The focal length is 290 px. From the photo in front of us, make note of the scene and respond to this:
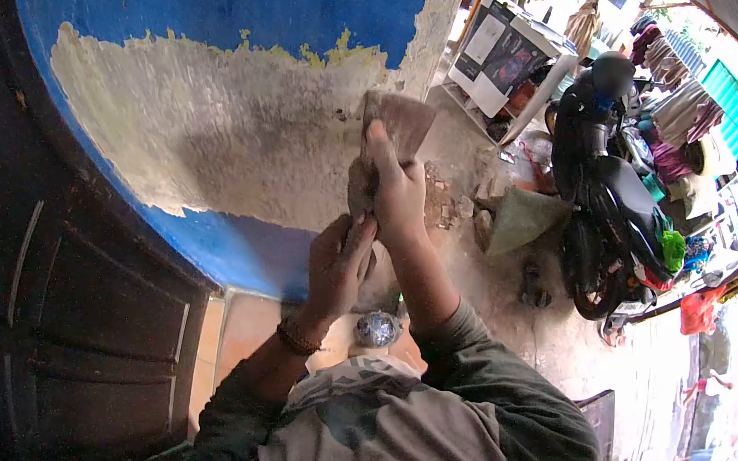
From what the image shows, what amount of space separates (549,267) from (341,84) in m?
1.714

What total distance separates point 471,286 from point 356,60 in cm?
142.3

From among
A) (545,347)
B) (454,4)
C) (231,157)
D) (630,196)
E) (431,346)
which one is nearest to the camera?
(454,4)

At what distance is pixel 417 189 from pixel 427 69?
0.112 meters

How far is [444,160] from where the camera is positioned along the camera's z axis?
5.699 feet

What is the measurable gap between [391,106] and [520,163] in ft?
6.320

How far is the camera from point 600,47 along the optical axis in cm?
174.0

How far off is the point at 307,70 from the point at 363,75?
0.182 feet

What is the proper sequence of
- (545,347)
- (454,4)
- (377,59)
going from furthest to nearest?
(545,347), (377,59), (454,4)

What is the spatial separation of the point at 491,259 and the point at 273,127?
4.760 feet

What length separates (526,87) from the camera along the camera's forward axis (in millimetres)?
1449

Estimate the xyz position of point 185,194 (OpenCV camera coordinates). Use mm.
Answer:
(-370, -63, 503)

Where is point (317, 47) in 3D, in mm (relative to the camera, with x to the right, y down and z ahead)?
(-49, -160, 220)

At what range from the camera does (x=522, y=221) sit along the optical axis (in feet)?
4.974

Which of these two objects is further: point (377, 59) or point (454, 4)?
point (377, 59)

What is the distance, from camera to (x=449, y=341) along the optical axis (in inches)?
12.95

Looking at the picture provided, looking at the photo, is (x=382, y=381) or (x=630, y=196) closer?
(x=382, y=381)

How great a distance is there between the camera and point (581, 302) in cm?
146.1

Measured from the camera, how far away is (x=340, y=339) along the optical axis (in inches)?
50.38

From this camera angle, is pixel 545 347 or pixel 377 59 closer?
pixel 377 59

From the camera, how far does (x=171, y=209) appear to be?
22.32 inches

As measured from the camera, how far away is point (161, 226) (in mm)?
656

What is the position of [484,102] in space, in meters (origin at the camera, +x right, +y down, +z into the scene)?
(0.801, -0.883, 1.790)
